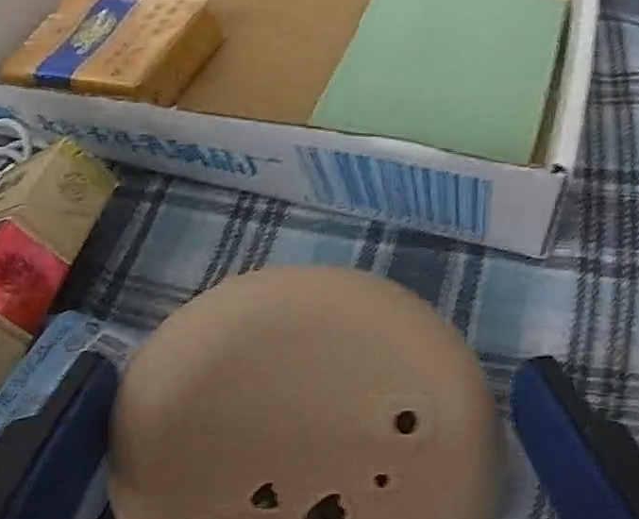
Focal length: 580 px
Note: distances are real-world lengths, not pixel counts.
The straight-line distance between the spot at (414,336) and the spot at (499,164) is 0.042 m.
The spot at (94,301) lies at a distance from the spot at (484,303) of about 0.117 m.
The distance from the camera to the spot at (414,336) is 0.109 m.
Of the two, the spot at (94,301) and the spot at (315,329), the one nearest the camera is the spot at (315,329).
